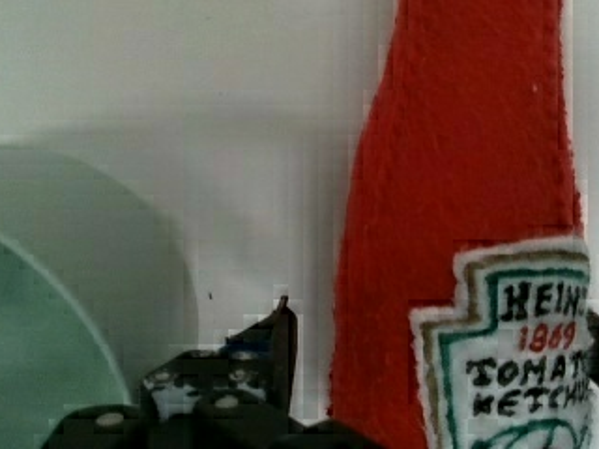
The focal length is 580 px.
Do you think point x=506, y=57 or point x=189, y=186 is closer to the camera? Use a full sentence.

Depth-wise, of point x=506, y=57 and point x=189, y=186, the nearer is point x=506, y=57.

Which of point x=268, y=199 and point x=547, y=25 is at the greater distance from the camera? Use a full sentence.

Depth comparison of point x=268, y=199 and point x=547, y=25: the farther is point x=268, y=199.

Compute the depth of point x=283, y=113 in camera coordinates. Use a full sentence.

The camera sees point x=283, y=113 at a depth of 18.9 cm.

Depth to point x=8, y=30, please. Use a full sentence.

Relative to the camera, point x=8, y=30 sits at a depth of 18.8 cm.

What distance separates point x=242, y=225 from the camera? Use a full sentence.

The distance from the camera to point x=242, y=225 is 19.6 cm.

how far is it point x=8, y=30 to point x=189, y=186
Use a full sentence.

The straight-line distance between point x=8, y=30 and point x=189, y=186 is 7.6 cm.

Compute the norm of the vector from point x=268, y=199 to point x=283, y=113. Use a full sentence.

Measured point to point, point x=268, y=199 and point x=283, y=113 are 2.9 cm apart.

